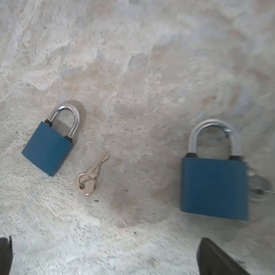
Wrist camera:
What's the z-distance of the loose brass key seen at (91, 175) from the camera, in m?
0.170 meters.

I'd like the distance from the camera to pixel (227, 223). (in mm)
164 millimeters.

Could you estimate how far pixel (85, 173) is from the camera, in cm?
17.0 centimeters.

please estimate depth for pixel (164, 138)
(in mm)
176 millimeters.

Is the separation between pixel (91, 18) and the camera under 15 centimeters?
No.

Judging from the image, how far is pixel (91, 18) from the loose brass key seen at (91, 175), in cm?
15.6 centimeters.

